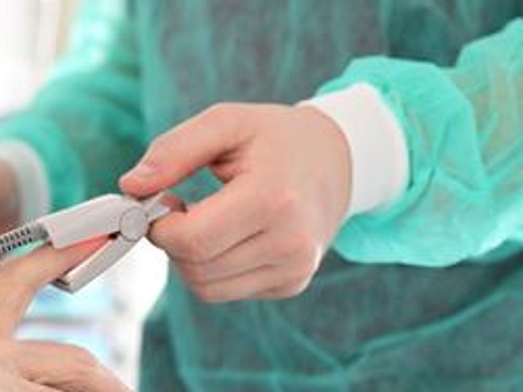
point-to-point distance the white sensor clip at (101, 226)–the white sleeve at (369, 144) (inches)	5.6
the white sleeve at (369, 144) depth estimate (inches)	34.3
the white sensor clip at (101, 226) measured length (inches)	2.4
the white sensor clip at (101, 226) range from camera (inches)	32.7
